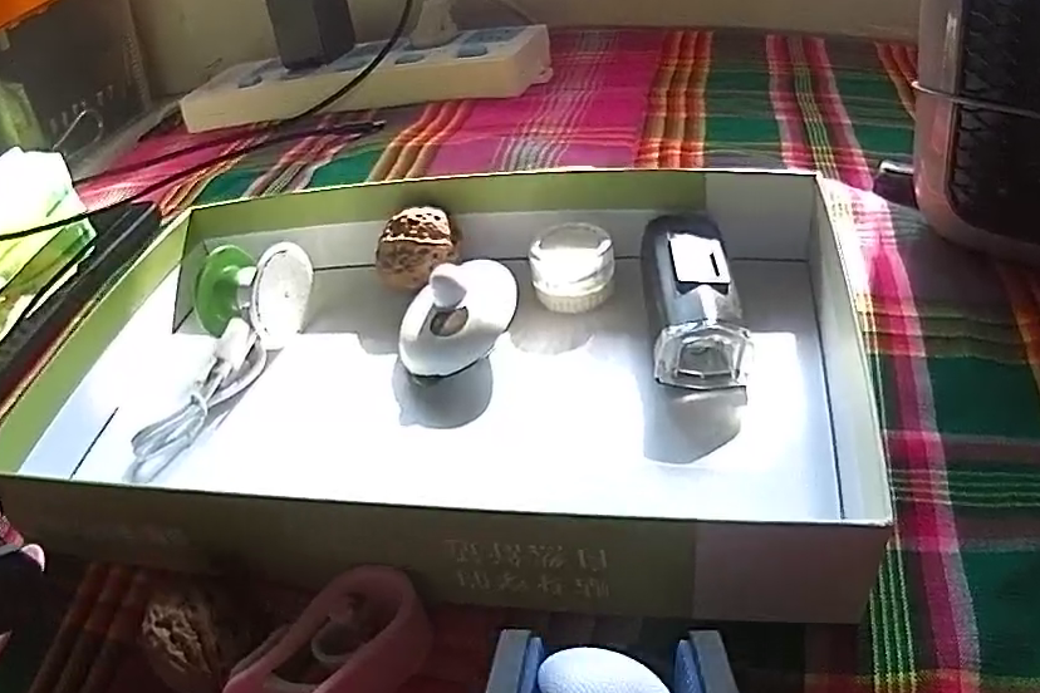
For a two-finger grasp, how wide is the small jar?
Around 2.6 cm, I'd say.
Please give distance of the pink clip near <366, 629> from the small jar near <575, 255>.
It comes to 13.6 cm.
What's the camera depth reading for the pink clip near <366, 629>?
Estimated at 15.6 cm.
Find the distance between the small jar and the camera.
It's 23.8 cm away.
